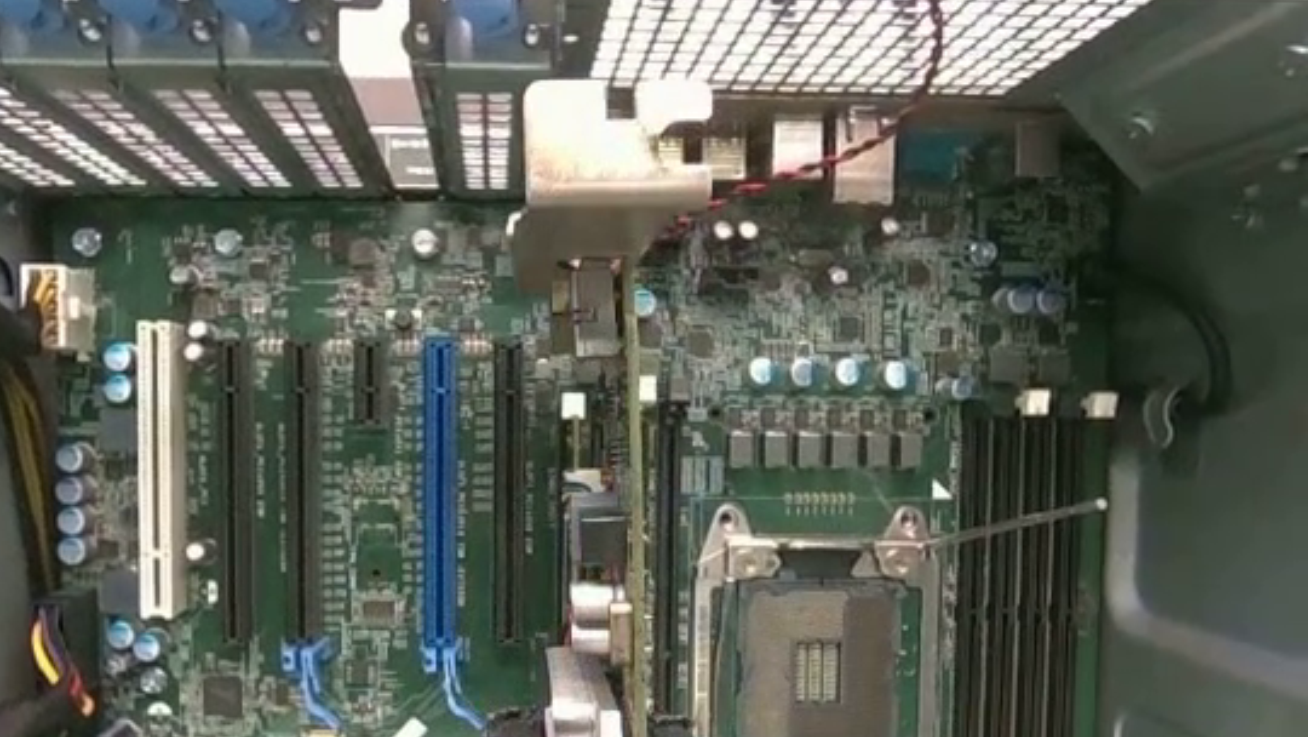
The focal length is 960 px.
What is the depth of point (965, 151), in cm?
28.3
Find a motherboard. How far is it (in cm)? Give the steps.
Location: (347, 459)
Opposite edges: (61, 555), (969, 480)
Span in pixels = sqrt((969 - 61)^2 + (555 - 480)^2) = 911 px
Physical span ≈ 27.5 cm
Distance from the camera = focal length * physical span / span in pixels = 960 * 27.5 / 911 = 29.0 cm
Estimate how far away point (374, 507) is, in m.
0.29
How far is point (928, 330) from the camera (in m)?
0.29
